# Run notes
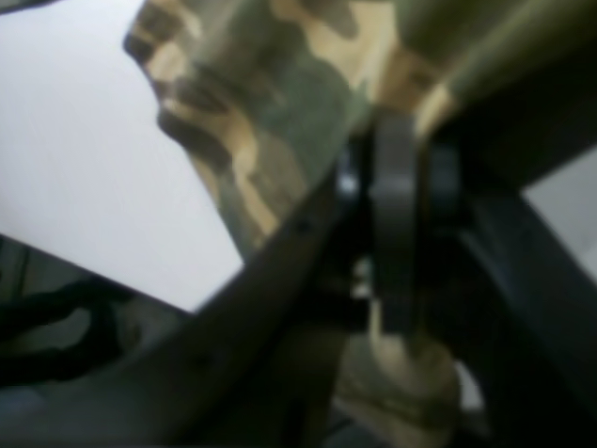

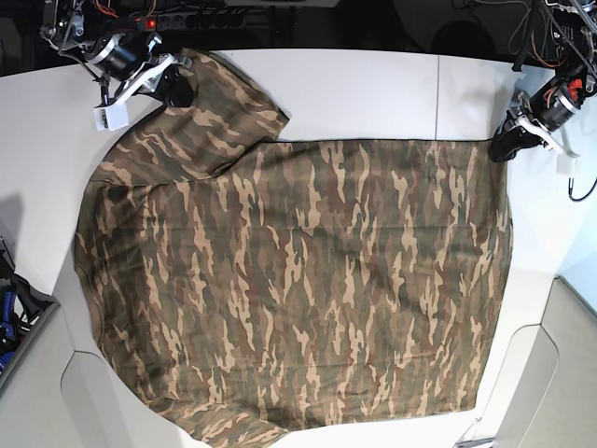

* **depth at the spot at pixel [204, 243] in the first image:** 184 mm
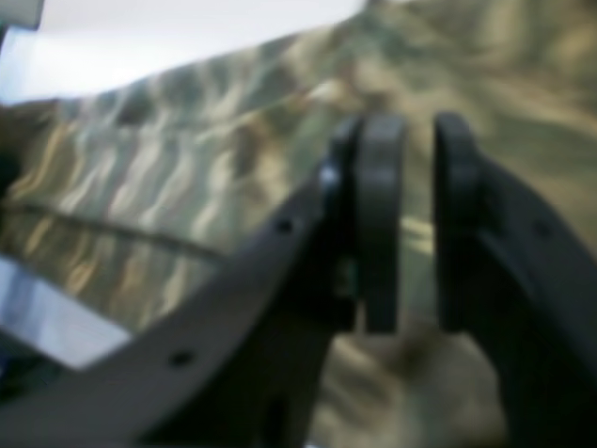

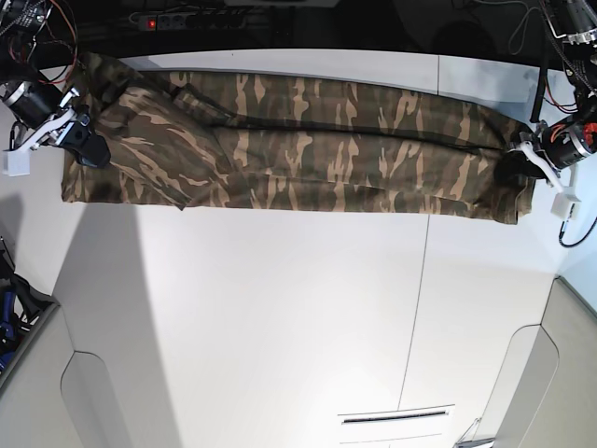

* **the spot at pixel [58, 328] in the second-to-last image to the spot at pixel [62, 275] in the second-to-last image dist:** 47 mm
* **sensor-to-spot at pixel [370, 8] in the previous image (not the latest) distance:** 235 mm
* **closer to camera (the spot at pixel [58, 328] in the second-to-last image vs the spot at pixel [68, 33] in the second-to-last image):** the spot at pixel [58, 328] in the second-to-last image
